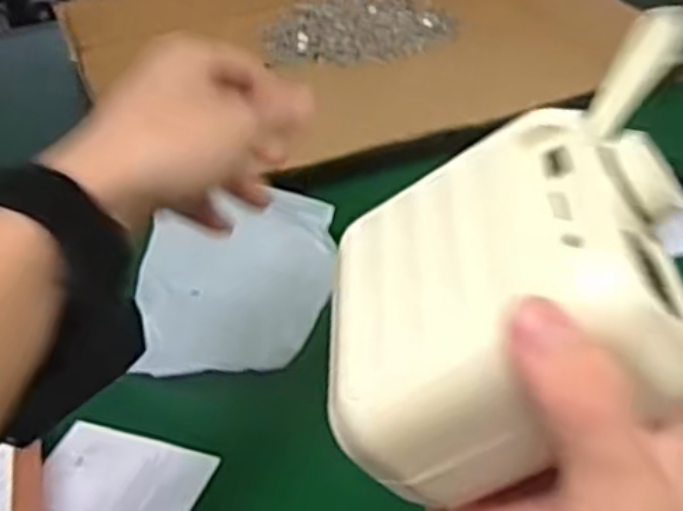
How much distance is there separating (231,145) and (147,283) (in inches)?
10.82

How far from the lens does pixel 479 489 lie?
24.3cm

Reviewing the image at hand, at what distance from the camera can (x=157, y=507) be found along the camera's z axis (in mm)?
523

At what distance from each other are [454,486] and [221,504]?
30.6 centimetres

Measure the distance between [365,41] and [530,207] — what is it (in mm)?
756

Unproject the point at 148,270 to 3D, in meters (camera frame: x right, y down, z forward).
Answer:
(-0.131, 0.009, 0.618)

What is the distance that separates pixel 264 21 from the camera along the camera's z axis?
1059mm

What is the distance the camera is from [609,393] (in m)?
0.20

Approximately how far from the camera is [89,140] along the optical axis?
0.33m

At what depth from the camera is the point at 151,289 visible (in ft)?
2.01

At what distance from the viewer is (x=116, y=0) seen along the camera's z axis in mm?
1003

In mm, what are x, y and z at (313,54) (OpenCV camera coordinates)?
(-30, -217, 954)

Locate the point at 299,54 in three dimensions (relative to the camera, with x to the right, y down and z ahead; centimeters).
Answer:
(-4.6, -21.9, 96.5)

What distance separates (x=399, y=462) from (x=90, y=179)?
15.3cm

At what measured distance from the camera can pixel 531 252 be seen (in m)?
0.22

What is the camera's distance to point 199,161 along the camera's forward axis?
35.3 cm

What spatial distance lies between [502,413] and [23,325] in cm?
16.3

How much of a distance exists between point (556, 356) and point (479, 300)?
1.14 inches
